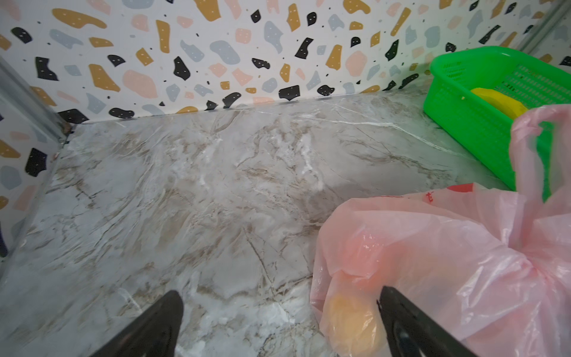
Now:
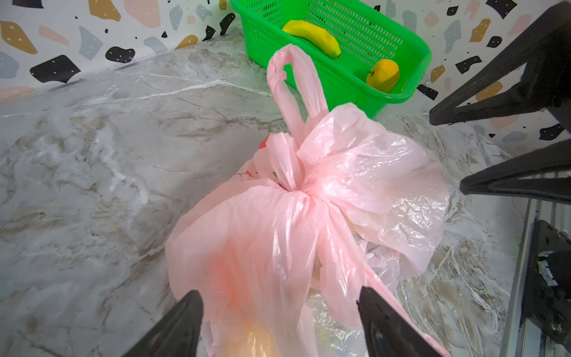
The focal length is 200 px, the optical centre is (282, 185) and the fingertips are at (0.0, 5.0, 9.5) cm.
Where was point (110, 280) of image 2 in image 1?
[290, 227]
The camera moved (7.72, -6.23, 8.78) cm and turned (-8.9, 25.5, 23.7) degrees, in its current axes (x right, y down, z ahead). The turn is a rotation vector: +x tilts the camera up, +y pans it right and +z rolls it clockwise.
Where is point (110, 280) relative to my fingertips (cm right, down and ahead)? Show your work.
Match in image 1: (290, 227)
Lens distortion: small
Without the rotation = (290, 227) rotated by (8.9, -25.5, -23.7) degrees = (211, 209)
Shift in x = 211 - 110 = 101 px
Pixels from centre = 211 - 282 = -71 px
Depth = (focal length * move right - pixels from centre * move ahead) / shift = (200 * 7.72 - (-71) * 8.78) / 101 = (1544 - (-623.38)) / 101 = 2167.38 / 101 = 21.5 cm
Right of the camera ~ -18.6 cm
Down from the camera ~ 9.5 cm
From the fingertips = (right, down, depth) - fingertips = (-18.6, 9.5, 21.5) - (0.0, 5.0, 9.5) = (-18.6, 4.5, 12.0) cm
Between the fingers? no
